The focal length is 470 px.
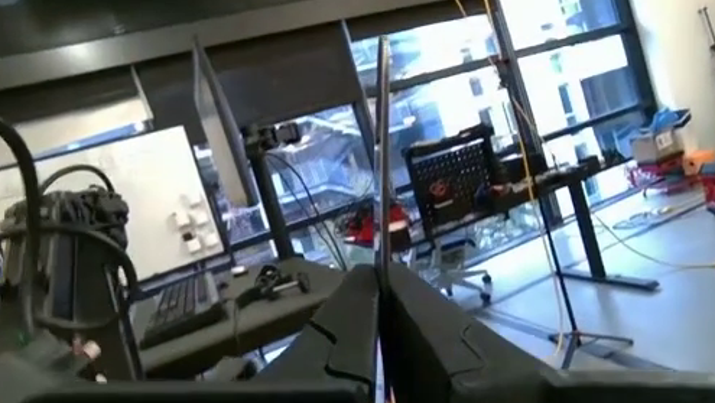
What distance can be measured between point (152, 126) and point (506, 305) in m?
2.657

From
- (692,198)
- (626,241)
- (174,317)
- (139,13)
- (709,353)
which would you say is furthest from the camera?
(692,198)

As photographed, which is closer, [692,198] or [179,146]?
[179,146]

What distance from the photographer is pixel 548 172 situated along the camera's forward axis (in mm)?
2778

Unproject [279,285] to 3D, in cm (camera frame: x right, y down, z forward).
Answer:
(-15.6, 16.6, 92.2)

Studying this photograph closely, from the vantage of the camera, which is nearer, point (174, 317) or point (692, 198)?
point (174, 317)

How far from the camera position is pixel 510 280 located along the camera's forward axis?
3.574 metres

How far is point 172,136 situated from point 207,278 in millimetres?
1834

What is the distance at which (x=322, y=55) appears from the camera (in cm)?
360.2

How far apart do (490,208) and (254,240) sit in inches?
64.26

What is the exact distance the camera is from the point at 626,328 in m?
2.471

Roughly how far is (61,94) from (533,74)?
3.908 meters

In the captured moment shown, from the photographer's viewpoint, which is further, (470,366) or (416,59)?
(416,59)

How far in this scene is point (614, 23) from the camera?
16.015 feet

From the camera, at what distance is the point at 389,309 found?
86mm

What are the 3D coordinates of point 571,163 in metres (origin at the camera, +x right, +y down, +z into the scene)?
(1.284, -0.226, 2.880)

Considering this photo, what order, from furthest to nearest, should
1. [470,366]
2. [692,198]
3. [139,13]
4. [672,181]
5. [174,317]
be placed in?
[672,181], [692,198], [139,13], [174,317], [470,366]

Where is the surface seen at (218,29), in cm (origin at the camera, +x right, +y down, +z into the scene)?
(-98.3, -121.3, 325.4)

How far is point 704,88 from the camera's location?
4671mm

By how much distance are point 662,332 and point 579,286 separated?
2.817 feet

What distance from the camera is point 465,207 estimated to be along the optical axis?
2.320 metres

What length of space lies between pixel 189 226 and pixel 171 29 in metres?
1.397

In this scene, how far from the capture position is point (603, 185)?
4656 millimetres
